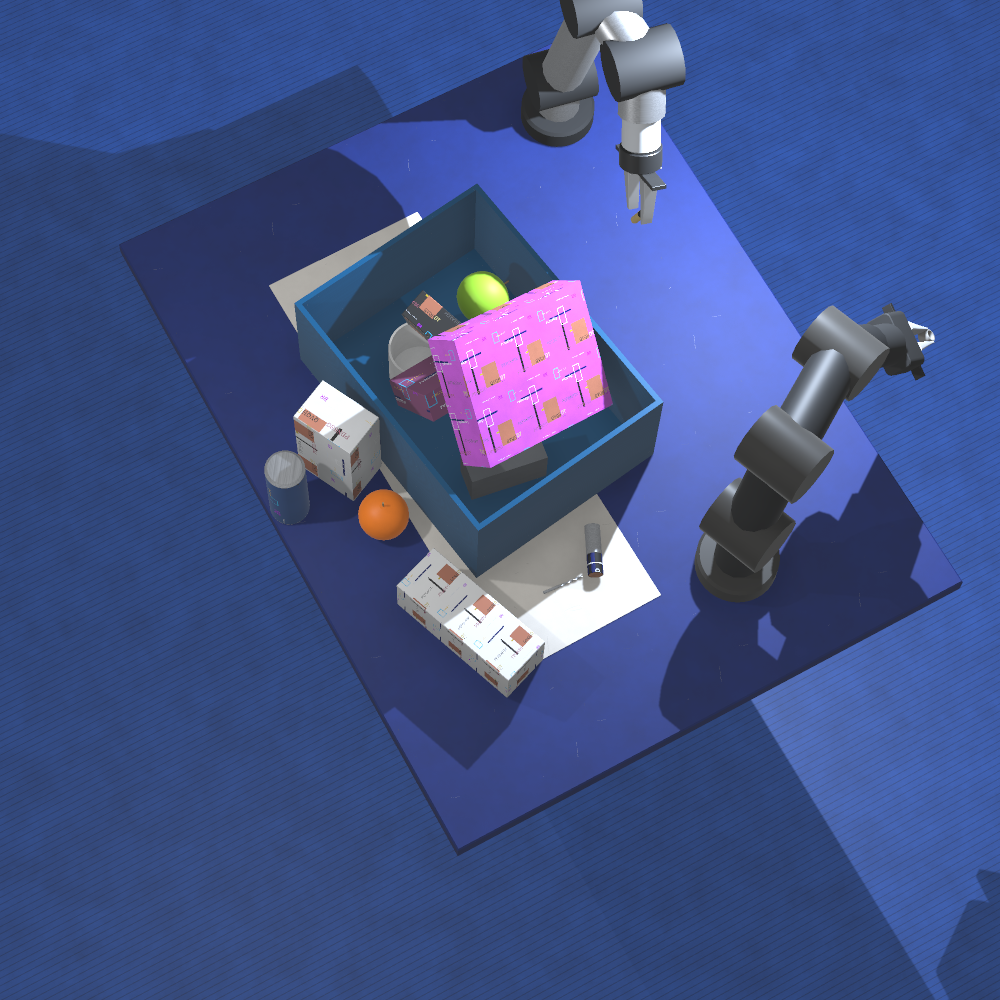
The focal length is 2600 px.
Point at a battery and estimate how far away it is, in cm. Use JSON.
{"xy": [593, 550], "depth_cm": 344.4}
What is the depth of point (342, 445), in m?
3.340
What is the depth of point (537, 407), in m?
3.341
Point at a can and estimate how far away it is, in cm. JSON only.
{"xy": [287, 487], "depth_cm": 335.1}
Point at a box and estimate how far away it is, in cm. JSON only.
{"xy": [470, 622], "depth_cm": 335.0}
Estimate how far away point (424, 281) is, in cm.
360.9
